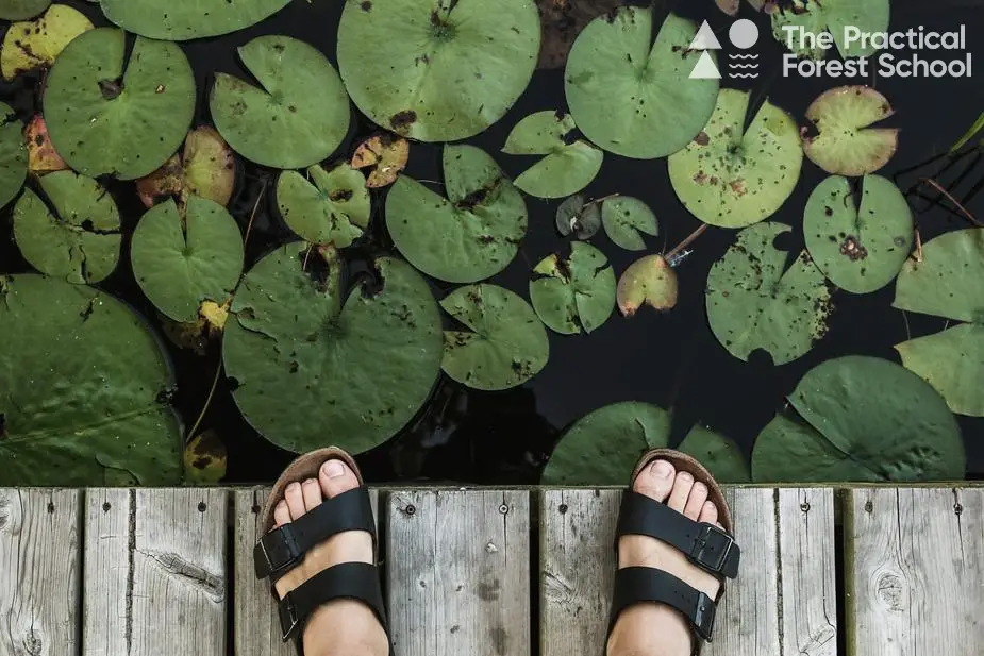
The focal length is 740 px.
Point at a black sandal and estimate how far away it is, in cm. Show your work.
Position in the image: (311, 536)
Edges: (302, 655), (315, 451)
Size in pixels = √((315 − 302)² + (655 − 451)²) = 204 px
Actual size ≈ 18.2 cm
Depth = focal length × actual size ÷ size in pixels = 740 × 18.2 ÷ 204 = 66.0 cm
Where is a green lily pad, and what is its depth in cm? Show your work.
Position in the image: (331, 351)
Edges: (224, 338), (439, 364)
Size in pixels = √((439 − 224)² + (364 − 338)²) = 217 px
Actual size ≈ 20.9 cm
Depth = focal length × actual size ÷ size in pixels = 740 × 20.9 ÷ 217 = 71.3 cm
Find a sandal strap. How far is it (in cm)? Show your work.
Position in the image: (680, 534)
Edges: (621, 505), (738, 562)
Size in pixels = √((738 − 621)² + (562 − 505)²) = 130 px
Actual size ≈ 11.6 cm
Depth = focal length × actual size ÷ size in pixels = 740 × 11.6 ÷ 130 = 66.0 cm
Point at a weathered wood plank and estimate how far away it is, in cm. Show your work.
Position in the image: (153, 572)
Edges: (149, 655), (160, 489)
Size in pixels = √((160 − 149)² + (655 − 489)²) = 166 px
Actual size ≈ 15.1 cm
Depth = focal length × actual size ÷ size in pixels = 740 × 15.1 ÷ 166 = 67.3 cm
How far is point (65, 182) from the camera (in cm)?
72.2
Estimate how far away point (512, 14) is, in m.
0.712
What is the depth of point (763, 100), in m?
0.728
